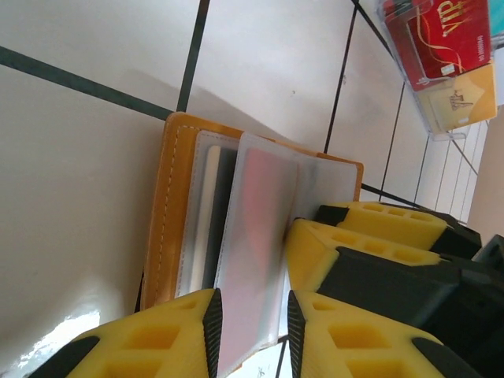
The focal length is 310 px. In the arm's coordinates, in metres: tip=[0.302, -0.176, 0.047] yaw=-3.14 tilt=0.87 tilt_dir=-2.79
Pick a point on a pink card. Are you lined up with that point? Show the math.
Pink card: at (260, 205)
Spot straight below the gripper: (198, 276)
Gap right in the image ≈ 0.031 m
Gap up in the image ≈ 0.021 m
Image right, in the arm's axes = (cos(yaw), sin(yaw)) = (cos(-3.14), sin(-3.14)) = (-1.000, -0.002)
Image up, in the arm's axes = (-sin(yaw), cos(yaw)) = (0.002, -1.000)
Move = gap right · image right + gap up · image up = 0.031 · (-1.000, -0.002) + 0.021 · (0.002, -1.000) = (-0.031, -0.021) m
Target = tip + move = (0.302, -0.176) + (-0.031, -0.021) = (0.271, -0.197) m
Distance to move = √((-0.031)² + (-0.021)²) = 0.037 m
Lined up (within 0.02 m)? 0.037 ≥ 0.02, so no
